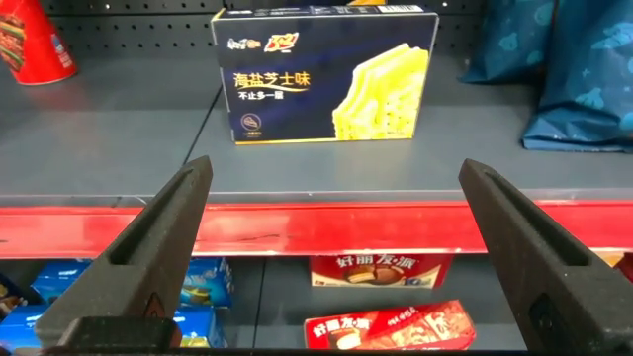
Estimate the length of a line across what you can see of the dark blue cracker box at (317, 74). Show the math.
Real span ≈ 18.7 cm
Endpoints: (220, 77), (427, 71)
Apparent span = √((427 - 220)² + (77 - 71)²) = 207 px
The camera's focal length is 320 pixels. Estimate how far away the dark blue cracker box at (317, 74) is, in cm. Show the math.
Distance = focal length × real span / apparent span = 320 × 18.7 / 207 = 28.9 cm
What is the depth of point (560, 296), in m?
0.072
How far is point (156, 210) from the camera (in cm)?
9.1
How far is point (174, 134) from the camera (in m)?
0.330
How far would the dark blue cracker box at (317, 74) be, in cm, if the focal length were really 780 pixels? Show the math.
Distance = focal length × real span / apparent span = 780 × 18.7 / 207 = 70.5 cm
